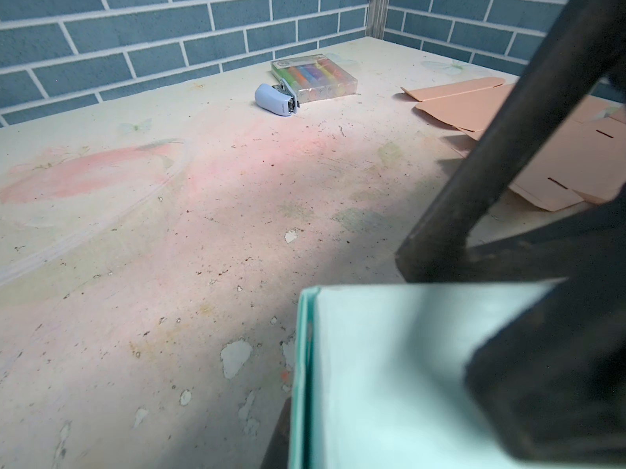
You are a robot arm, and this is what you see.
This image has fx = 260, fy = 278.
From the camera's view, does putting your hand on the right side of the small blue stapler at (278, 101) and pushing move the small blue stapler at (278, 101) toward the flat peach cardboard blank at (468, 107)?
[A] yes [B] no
B
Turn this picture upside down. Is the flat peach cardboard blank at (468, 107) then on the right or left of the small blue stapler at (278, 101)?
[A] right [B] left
B
